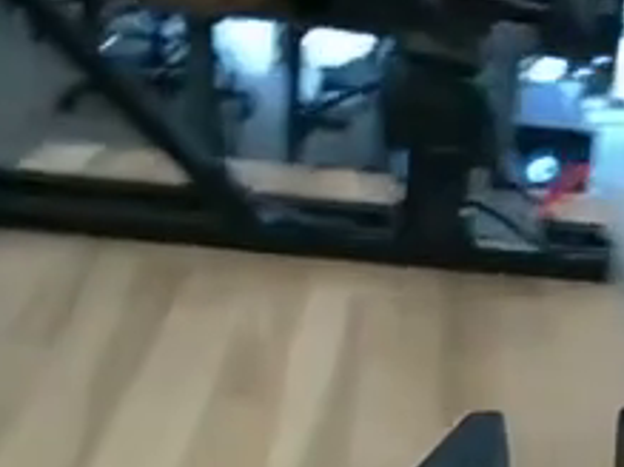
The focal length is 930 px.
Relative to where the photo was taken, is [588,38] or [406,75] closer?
[588,38]

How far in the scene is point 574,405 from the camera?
54.7 cm

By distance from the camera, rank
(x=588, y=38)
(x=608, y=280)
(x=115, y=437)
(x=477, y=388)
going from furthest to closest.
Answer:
(x=608, y=280) → (x=477, y=388) → (x=115, y=437) → (x=588, y=38)

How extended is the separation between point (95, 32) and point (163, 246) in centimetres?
15.9

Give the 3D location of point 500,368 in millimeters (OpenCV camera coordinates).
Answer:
(122, 87, 587)

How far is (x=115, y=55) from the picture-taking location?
686 millimetres

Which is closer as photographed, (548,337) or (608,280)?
(548,337)

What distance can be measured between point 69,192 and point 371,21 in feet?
1.222

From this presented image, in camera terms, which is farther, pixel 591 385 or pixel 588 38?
pixel 591 385

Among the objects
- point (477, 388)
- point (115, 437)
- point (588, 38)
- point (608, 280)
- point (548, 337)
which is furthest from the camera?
point (608, 280)

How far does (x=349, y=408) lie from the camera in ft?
1.778

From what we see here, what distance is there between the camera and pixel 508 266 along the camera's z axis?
709 millimetres

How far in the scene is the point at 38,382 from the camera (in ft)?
1.846

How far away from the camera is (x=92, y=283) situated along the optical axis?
674 millimetres

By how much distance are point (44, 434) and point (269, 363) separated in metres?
0.136

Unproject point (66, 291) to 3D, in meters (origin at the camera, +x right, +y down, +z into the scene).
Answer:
(-0.159, 0.041, 0.665)

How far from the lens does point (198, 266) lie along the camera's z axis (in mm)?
709

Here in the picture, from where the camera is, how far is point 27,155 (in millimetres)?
814

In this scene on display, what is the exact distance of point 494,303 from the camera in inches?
26.20

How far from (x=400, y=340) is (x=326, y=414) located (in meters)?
0.098

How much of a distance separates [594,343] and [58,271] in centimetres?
37.6

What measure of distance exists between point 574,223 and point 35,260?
40.5 centimetres

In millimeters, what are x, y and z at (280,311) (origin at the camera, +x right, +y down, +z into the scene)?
(-18, 54, 648)
